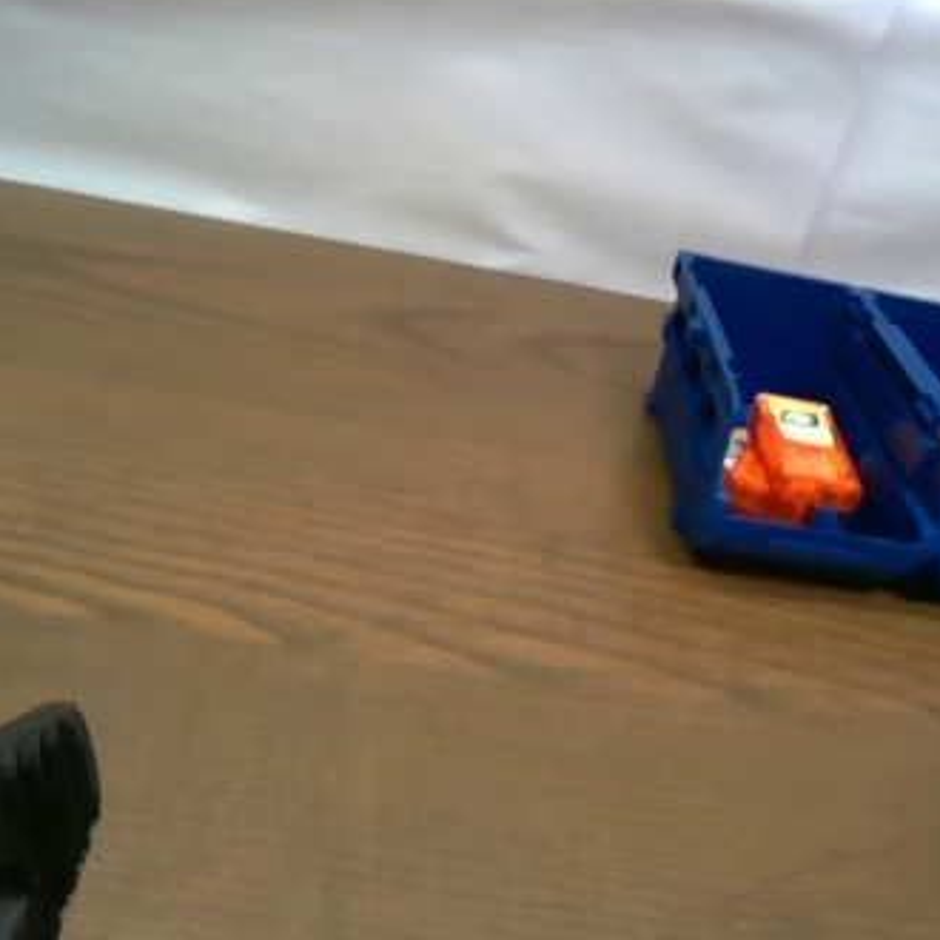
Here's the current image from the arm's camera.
the tray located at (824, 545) left/right of gripper: Right.
the orange candy left-right relation to gripper: Right.
the tray ahead of fingertips along the tool axis: 25.7 cm.
tool tip to the orange candy along axis: 29.4 cm.
